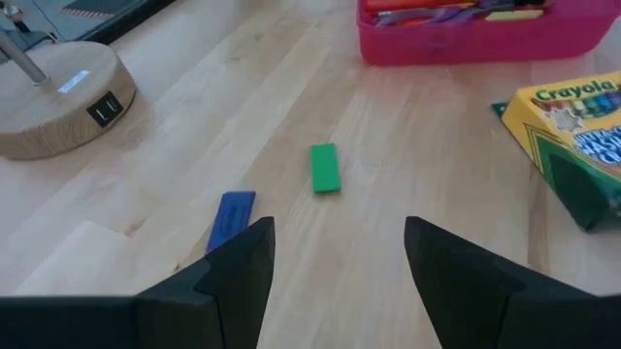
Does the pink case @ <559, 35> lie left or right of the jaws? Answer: My answer: right.
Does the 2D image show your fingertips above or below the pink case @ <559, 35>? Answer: The fingertips appear below the pink case @ <559, 35> in the 2D image.
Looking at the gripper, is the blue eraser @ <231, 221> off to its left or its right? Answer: Left, judging by the image.
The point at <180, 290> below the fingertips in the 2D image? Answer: Yes.
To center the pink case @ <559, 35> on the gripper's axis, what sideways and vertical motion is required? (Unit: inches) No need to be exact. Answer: Shift 8 in right and 3 in up.
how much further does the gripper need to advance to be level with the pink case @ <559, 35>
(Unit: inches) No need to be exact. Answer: About 7 in.
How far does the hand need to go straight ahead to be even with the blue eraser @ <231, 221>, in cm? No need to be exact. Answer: Roughly 8 cm ahead of the tips.
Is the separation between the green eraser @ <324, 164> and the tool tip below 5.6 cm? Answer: no
